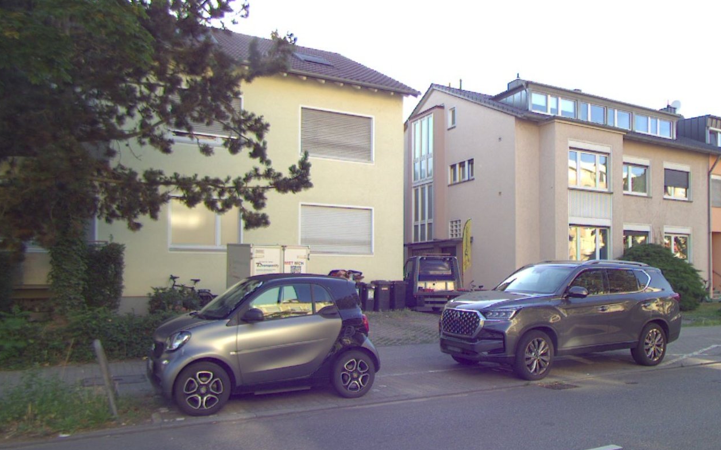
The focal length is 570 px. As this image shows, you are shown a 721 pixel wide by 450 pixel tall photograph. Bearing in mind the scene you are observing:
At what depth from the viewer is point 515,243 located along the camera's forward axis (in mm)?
22924

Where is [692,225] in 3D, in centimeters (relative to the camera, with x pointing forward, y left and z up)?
(2804, -1732, -1)

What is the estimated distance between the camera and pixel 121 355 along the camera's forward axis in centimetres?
983

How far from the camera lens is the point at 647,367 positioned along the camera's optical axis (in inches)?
350

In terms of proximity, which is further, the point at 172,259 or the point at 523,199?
the point at 523,199

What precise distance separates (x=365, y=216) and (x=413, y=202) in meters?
10.3

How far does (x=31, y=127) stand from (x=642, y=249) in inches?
866

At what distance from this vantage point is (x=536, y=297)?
27.8 feet

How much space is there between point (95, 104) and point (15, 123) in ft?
5.65

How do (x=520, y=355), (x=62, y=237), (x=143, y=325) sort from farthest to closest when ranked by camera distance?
1. (x=62, y=237)
2. (x=143, y=325)
3. (x=520, y=355)

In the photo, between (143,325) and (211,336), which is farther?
(143,325)

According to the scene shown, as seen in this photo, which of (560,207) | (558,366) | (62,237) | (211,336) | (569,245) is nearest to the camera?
(211,336)

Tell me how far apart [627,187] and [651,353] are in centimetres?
1870

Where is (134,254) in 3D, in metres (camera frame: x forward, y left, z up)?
(16.99, 6.46, -0.85)

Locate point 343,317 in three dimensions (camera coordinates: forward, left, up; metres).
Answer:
(7.39, 0.22, -1.17)

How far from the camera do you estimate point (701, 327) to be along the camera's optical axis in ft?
47.7

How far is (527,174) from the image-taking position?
77.0ft

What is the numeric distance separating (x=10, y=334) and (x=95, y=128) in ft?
12.1

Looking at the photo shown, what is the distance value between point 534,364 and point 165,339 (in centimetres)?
522

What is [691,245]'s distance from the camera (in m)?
27.9

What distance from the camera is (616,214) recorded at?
79.4 feet

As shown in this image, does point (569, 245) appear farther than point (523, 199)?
Yes

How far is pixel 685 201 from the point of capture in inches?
1098
